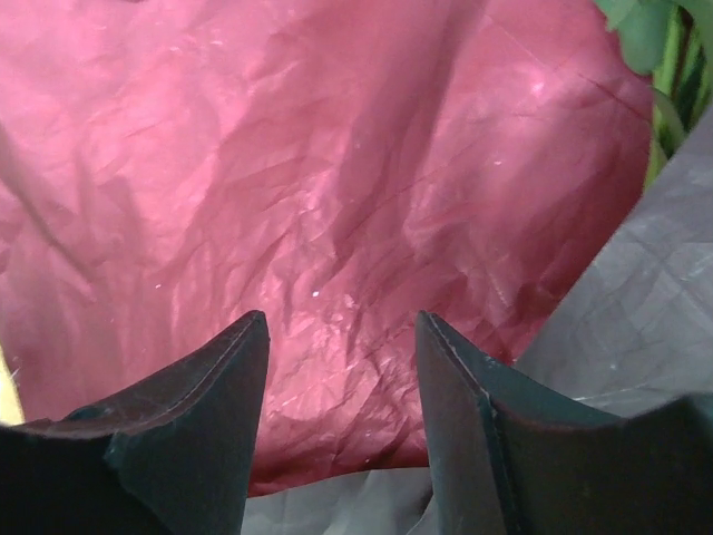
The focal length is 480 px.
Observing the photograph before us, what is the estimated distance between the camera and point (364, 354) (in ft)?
0.687

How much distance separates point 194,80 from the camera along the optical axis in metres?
0.196

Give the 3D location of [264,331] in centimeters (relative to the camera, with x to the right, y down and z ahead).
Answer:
(-2.8, 1.9, 14.5)

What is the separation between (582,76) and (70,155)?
0.702 feet

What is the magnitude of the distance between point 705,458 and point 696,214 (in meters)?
0.093

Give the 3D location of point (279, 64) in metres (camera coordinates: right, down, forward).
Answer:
(-0.031, -0.081, 0.190)

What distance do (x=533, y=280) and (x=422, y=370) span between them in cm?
8.0

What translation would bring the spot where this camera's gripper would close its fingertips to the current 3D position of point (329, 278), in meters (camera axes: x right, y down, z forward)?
(-0.001, -0.013, 0.057)

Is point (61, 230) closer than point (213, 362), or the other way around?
point (213, 362)

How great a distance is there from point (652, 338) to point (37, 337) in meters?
0.285

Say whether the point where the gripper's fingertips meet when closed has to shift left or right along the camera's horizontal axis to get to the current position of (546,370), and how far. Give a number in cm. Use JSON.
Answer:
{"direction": "right", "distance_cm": 6.0}

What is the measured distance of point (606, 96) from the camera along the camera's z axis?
0.171 meters

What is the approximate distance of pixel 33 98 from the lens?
197 mm

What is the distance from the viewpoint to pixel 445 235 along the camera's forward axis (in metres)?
0.194

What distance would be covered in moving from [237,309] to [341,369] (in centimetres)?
5.5

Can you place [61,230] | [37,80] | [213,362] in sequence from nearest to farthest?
[213,362], [37,80], [61,230]

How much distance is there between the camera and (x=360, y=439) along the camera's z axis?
0.715ft

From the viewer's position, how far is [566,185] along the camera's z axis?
0.589 ft

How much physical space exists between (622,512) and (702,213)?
0.089m

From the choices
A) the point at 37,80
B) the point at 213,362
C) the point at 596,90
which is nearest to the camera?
the point at 213,362

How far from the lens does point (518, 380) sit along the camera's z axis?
92 mm

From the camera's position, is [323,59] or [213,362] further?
[323,59]

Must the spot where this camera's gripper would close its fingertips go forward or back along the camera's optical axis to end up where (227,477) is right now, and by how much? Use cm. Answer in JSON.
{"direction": "back", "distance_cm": 4.9}

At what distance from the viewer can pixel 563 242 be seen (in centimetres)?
18.3

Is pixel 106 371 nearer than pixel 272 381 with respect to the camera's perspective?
No

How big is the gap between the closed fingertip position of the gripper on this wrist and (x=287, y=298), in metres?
0.067

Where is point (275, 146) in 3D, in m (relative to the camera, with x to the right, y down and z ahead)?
(-0.034, -0.051, 0.199)
